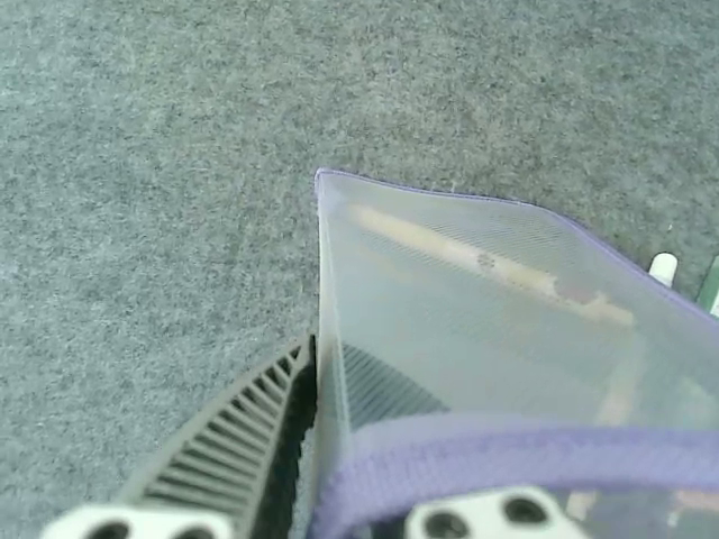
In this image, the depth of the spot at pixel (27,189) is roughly 0.23 meters.
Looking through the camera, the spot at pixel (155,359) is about 0.23 meters away.
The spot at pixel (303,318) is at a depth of 0.23 meters.
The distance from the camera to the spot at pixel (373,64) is 0.25 meters.
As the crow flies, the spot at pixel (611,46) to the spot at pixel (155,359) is 0.26 meters.
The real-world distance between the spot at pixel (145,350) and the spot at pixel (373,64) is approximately 0.17 meters.
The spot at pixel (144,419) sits 0.22 meters from the camera.
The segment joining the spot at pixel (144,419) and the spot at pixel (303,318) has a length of 0.08 meters.
